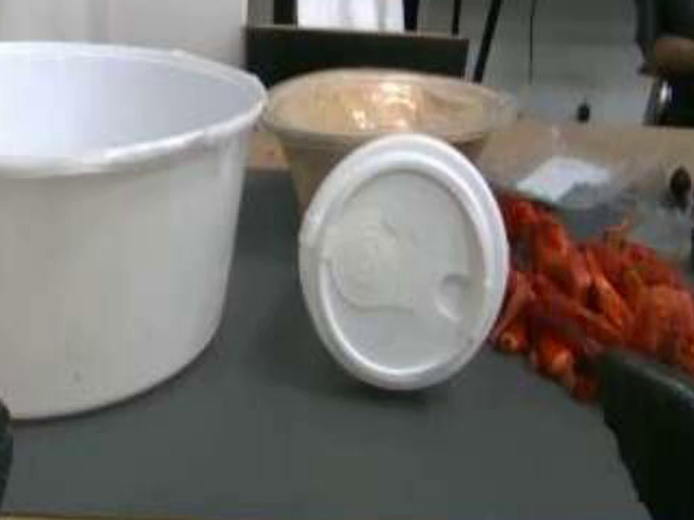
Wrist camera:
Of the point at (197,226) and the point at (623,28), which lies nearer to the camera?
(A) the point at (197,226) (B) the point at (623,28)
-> (A) the point at (197,226)
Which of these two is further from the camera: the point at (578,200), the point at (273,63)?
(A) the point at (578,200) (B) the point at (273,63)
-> (B) the point at (273,63)
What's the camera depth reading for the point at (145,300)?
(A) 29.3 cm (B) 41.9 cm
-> (A) 29.3 cm
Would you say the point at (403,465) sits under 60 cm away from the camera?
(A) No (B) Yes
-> (B) Yes
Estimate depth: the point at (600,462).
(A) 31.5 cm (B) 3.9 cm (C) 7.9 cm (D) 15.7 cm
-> (A) 31.5 cm
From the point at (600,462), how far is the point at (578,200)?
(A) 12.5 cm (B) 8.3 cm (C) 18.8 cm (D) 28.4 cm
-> (D) 28.4 cm
